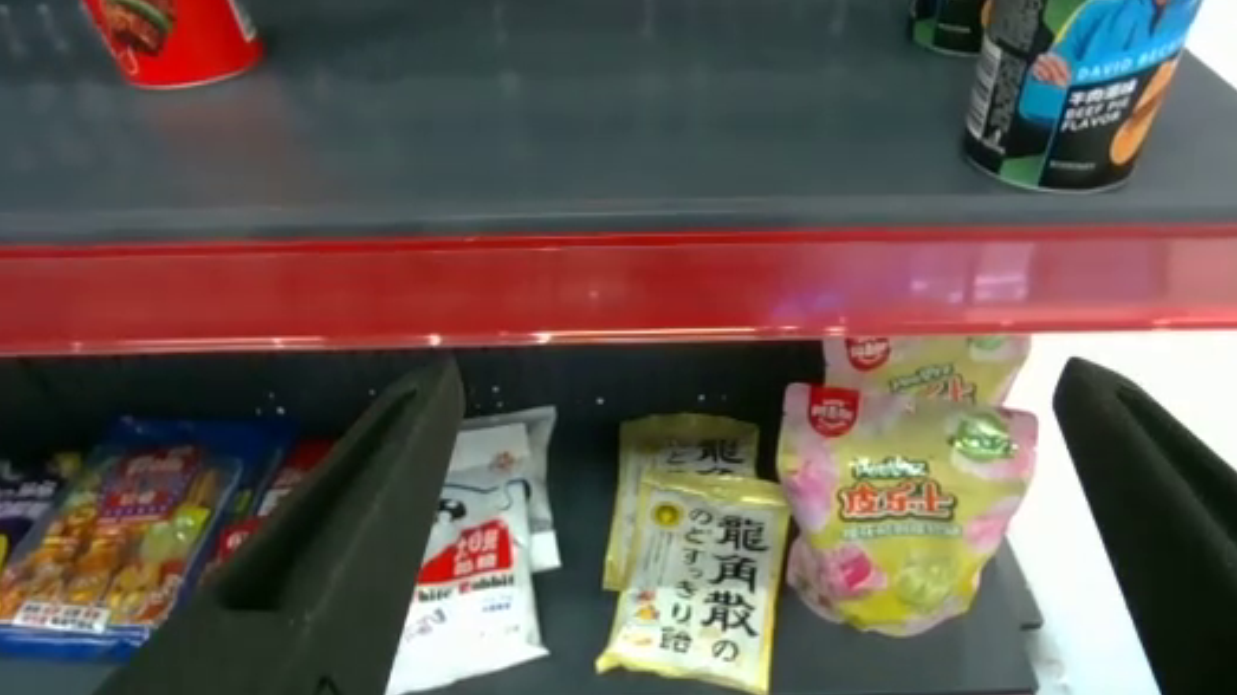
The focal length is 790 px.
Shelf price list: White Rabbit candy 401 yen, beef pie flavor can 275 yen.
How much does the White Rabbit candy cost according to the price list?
401 yen
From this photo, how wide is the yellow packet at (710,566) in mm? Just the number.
116
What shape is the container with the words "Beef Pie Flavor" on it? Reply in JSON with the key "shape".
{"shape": "cylinder"}
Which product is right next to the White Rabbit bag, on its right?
the gold and white packets with Japanese writing
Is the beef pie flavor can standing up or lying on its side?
The can is standing upright.
